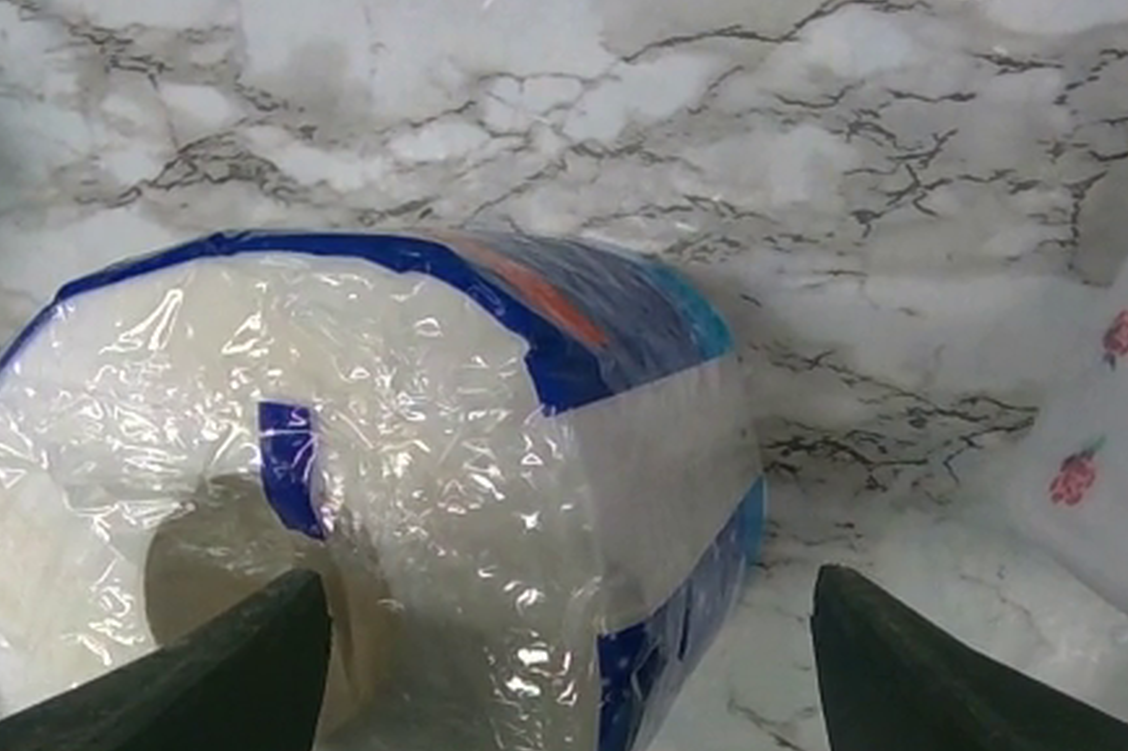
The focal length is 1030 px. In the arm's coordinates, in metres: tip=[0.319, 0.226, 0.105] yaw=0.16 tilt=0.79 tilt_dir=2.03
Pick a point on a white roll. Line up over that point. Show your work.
White roll: pixel (485, 431)
Spot straight below the gripper: (569, 591)
Offset right in the image ≈ -0.002 m
Offset up in the image ≈ 0.026 m
Image right, in the arm's axes = (cos(yaw), sin(yaw)) = (cos(0.16), sin(0.16)) = (0.987, 0.159)
Image up, in the arm's axes = (-sin(yaw), cos(yaw)) = (-0.159, 0.987)
Move = offset right × image right + offset up × image up = -0.002 × (0.987, 0.159) + 0.026 × (-0.159, 0.987) = (-0.006, 0.025) m
Goal = tip + move = (0.319, 0.226) + (-0.006, 0.025) = (0.313, 0.251) m
Distance to move = √((-0.006)² + 0.025²) = 0.026 m
Lined up to begin with (within 0.02 m)? 0.026 ≥ 0.02, so no
